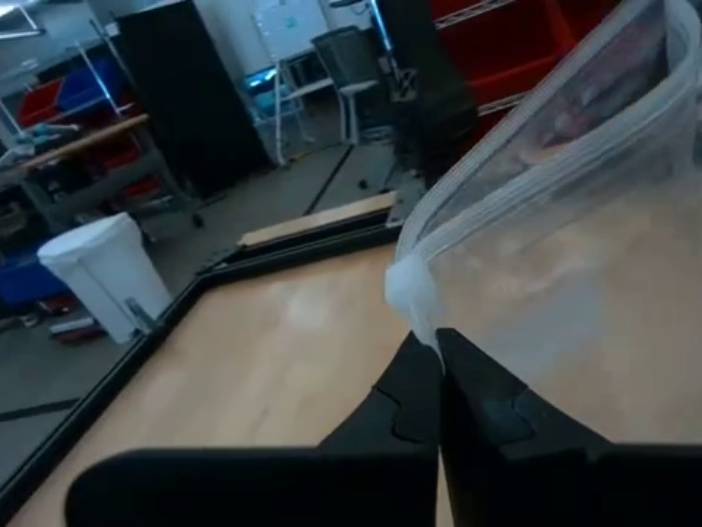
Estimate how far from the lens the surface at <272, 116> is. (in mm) 4782
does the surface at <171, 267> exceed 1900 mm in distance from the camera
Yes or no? Yes
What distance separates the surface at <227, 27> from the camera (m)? 4.470
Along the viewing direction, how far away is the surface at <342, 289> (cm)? 53.2
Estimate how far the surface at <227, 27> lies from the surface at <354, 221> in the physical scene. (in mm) 4526
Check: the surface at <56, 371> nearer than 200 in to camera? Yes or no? Yes
